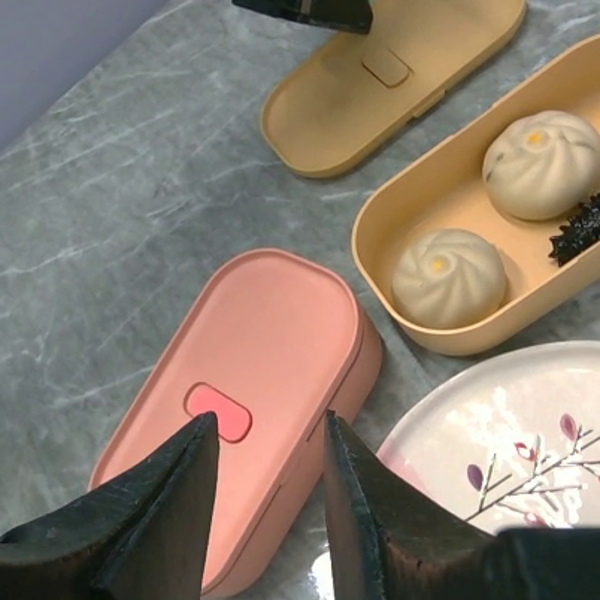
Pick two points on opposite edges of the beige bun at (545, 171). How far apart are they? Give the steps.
Physical size ≈ 5.5 cm
Edges: (526, 116), (561, 215)
Apparent size = √((561 - 526)² + (215 - 116)²) = 105 px
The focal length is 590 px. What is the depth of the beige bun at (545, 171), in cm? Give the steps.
Distance = focal length × physical size / apparent size = 590 × 5.5 / 105 = 30.9 cm
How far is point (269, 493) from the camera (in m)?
0.281
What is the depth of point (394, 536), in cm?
7.4
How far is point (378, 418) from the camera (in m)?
0.324
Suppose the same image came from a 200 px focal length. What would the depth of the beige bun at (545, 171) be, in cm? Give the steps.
Distance = focal length × physical size / apparent size = 200 × 5.5 / 105 = 10.5 cm
